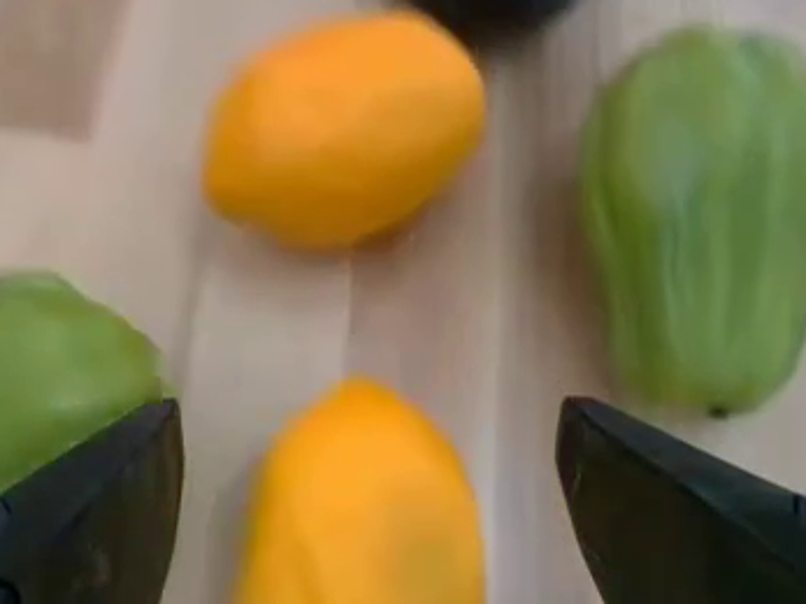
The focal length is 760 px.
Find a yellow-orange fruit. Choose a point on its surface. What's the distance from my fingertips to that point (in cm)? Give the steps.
Where the fingertips would meet: at (376, 440), depth ≈ 10.9 cm
Yellow-orange fruit: at (361, 558), depth ≈ 14.7 cm
Ahead = object depth - fingertip depth = 14.7 - 10.9 = 3.8 cm
Right of the fingertips ≈ 0.1 cm
Down from the fingertips ≈ 2.9 cm
Total distance = √(ahead² + right² + down²) = √(3.8² + 0.1² + 2.9²) = 4.8 cm
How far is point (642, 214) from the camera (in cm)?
19.3
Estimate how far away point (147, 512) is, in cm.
8.7
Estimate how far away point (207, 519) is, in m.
0.196
